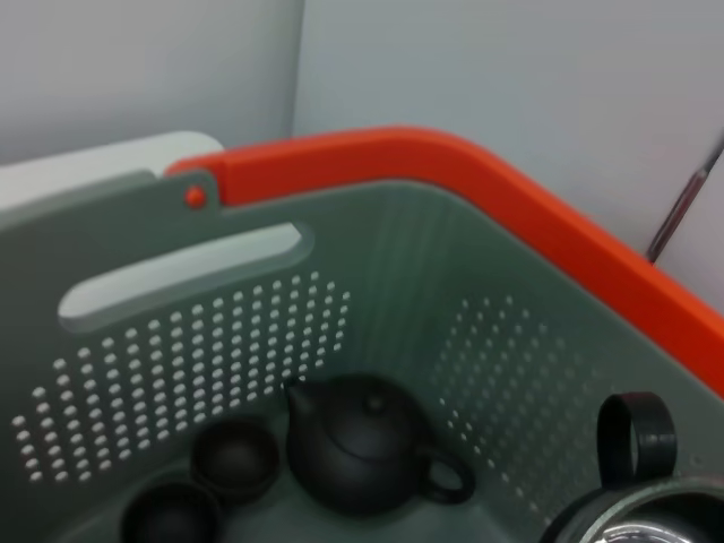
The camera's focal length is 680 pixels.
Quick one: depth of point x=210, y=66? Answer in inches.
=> 24.1
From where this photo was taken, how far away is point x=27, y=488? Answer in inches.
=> 12.4
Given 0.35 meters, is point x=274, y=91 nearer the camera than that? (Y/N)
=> N
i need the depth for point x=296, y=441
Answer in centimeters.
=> 37.6
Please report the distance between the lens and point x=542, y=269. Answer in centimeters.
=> 30.6
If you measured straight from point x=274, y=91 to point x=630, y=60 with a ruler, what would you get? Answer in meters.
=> 0.400
